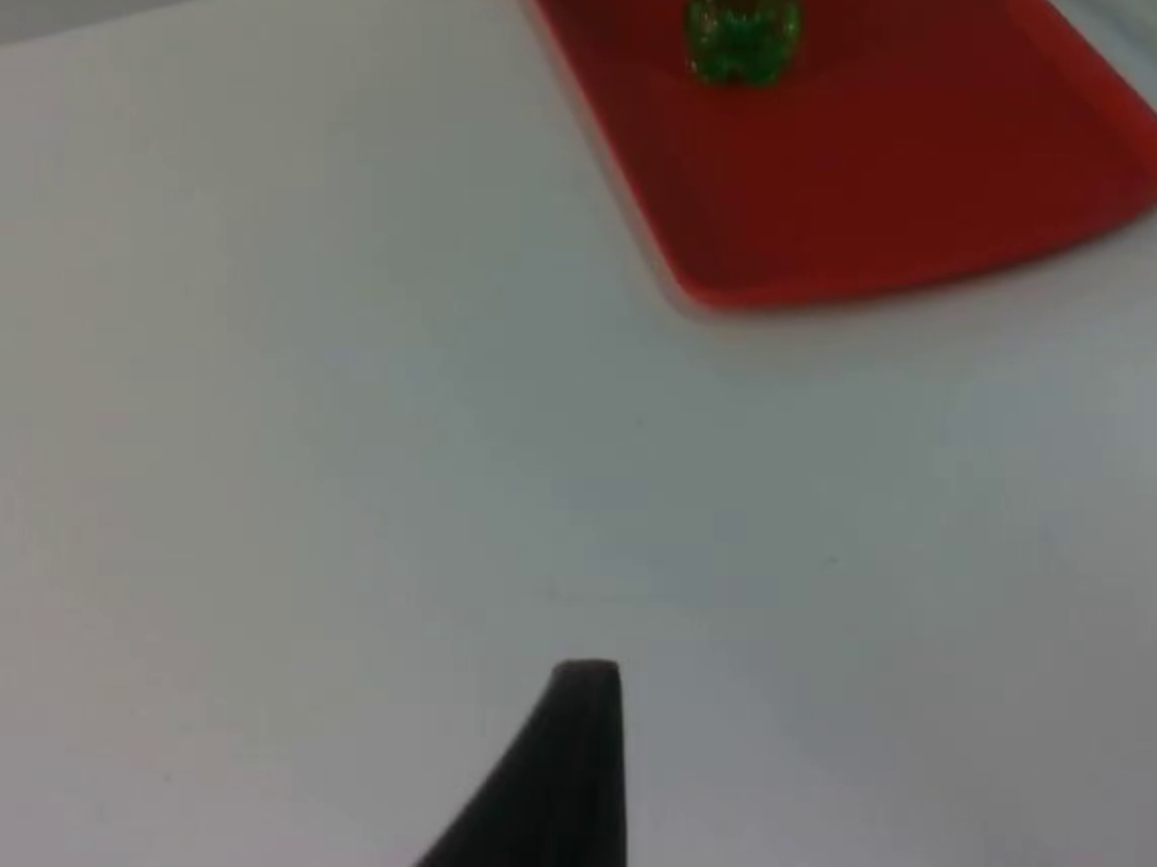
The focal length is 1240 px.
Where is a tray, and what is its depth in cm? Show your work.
Position in the image: (912, 156)
Edge pixels: (586, 100), (1141, 100)
Apparent size = 1141 - 586 = 555 px
True size ~ 27.3 cm
Distance from the camera = focal length * true size / apparent size = 1240 * 27.3 / 555 = 61.0 cm
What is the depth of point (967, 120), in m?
0.623
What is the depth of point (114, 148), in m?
0.613
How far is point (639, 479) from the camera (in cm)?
48.5
